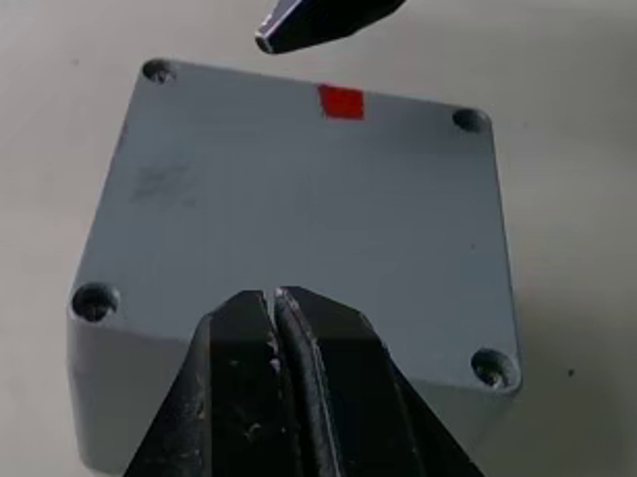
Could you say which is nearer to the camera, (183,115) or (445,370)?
(445,370)

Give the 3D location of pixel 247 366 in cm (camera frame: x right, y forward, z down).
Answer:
(-0.7, 7.4, 1.2)

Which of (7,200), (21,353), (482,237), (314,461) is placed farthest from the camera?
(7,200)

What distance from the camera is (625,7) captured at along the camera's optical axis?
332 mm

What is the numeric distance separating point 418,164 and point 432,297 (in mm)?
33

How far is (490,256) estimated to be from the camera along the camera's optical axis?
158 mm

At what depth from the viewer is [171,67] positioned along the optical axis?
17.5 centimetres

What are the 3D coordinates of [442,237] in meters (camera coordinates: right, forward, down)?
(0.023, 0.159, 0.000)

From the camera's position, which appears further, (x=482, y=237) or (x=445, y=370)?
(x=482, y=237)

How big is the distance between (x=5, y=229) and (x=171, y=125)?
0.071 m

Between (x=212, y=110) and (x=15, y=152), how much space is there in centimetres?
8.5

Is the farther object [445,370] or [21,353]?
[21,353]

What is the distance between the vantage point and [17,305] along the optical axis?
19.4 cm

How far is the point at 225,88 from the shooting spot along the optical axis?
17.4cm

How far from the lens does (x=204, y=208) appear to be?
15.3 centimetres

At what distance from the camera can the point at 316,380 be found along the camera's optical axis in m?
0.074

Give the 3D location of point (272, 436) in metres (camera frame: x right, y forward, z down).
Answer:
(-0.004, 0.067, 0.016)

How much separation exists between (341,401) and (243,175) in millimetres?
95

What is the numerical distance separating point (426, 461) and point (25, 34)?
0.233 metres

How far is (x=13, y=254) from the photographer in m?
0.203

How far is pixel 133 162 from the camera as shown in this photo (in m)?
0.156

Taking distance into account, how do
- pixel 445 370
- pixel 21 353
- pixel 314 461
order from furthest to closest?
pixel 21 353 > pixel 445 370 > pixel 314 461

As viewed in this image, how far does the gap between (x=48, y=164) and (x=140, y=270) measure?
0.325 feet
